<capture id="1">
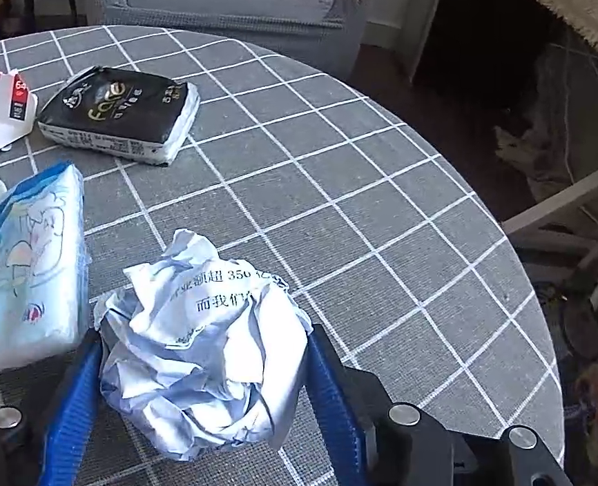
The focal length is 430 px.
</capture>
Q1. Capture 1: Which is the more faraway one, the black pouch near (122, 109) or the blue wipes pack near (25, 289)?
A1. The more distant is the black pouch.

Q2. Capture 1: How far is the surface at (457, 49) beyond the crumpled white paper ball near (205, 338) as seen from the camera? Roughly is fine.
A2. That's about 47 inches.

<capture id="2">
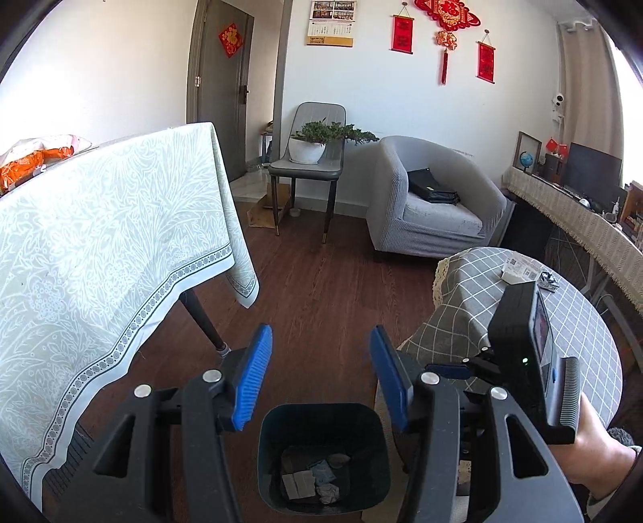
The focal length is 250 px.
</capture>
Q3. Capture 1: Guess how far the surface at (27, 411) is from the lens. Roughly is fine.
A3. Estimated at 3 inches.

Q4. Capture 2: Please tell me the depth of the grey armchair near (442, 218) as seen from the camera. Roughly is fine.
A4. I'd estimate 44 inches.

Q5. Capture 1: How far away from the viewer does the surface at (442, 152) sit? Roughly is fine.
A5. Maybe 47 inches.

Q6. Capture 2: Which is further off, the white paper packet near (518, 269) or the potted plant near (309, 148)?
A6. The farther one is the potted plant.

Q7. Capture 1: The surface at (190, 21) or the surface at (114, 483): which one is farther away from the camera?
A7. The surface at (190, 21) is more distant.

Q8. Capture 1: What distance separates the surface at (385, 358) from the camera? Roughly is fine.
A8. It's 6 inches away.

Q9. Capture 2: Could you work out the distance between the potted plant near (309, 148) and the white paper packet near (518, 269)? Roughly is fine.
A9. roughly 49 inches

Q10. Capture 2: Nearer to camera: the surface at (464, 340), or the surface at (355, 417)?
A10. The surface at (464, 340) is the nearer one.

